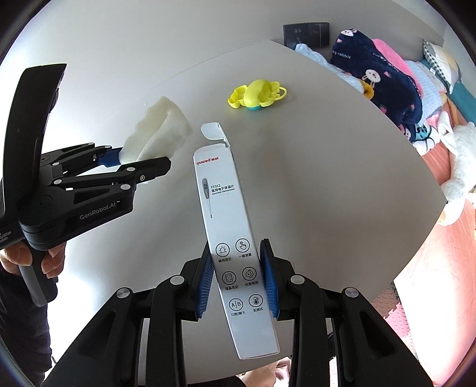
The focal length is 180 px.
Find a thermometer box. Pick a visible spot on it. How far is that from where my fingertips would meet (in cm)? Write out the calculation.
Where the fingertips would meet: pixel (239, 250), depth ≈ 12.9 cm
Thermometer box: pixel (233, 251), depth ≈ 10.2 cm
Ahead = object depth - fingertip depth = 10.2 - 12.9 = -2.7 cm
Right of the fingertips ≈ -0.3 cm
Down from the fingertips ≈ -0.7 cm
Total distance = √(ahead² + right² + down²) = √((-2.7)² + (-0.3)² + (-0.7)²) = 2.8 cm
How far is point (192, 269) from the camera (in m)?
0.08
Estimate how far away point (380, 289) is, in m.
0.13
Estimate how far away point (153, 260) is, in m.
0.19
